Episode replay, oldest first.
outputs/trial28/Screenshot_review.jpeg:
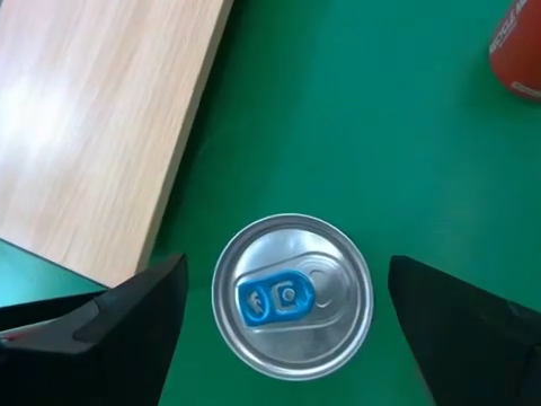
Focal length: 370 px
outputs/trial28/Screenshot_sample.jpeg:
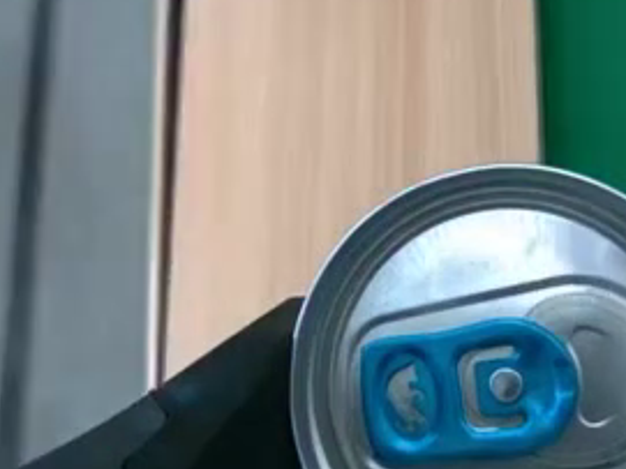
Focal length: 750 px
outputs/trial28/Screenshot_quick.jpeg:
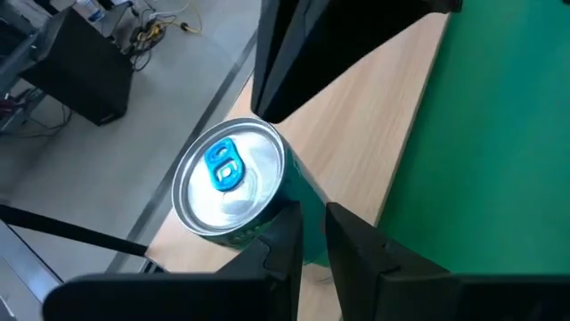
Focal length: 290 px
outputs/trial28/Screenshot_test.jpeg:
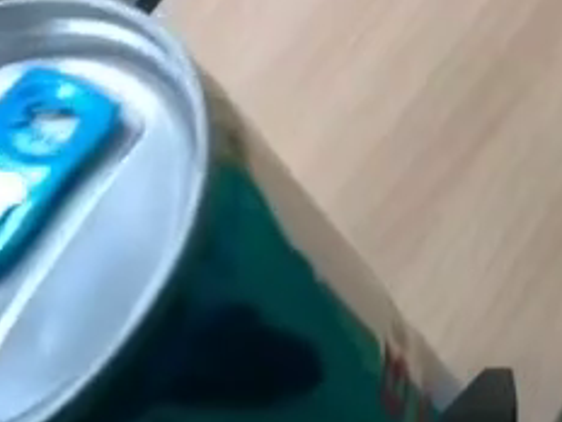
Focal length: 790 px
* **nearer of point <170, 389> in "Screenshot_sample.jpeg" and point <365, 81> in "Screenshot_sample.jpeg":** point <170, 389> in "Screenshot_sample.jpeg"
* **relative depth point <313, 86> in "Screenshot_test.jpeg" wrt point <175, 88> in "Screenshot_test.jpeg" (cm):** 18
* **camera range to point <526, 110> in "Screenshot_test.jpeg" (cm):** 22
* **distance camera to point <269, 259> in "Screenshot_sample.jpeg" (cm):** 38
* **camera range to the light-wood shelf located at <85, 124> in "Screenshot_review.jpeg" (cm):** 25
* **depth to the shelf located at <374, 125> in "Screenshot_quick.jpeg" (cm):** 26
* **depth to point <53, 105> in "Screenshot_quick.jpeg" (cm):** 260
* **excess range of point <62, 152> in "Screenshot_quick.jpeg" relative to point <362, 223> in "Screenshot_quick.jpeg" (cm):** 209
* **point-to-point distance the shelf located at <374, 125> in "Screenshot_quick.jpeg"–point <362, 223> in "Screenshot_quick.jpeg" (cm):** 19
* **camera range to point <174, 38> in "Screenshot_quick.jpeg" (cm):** 235
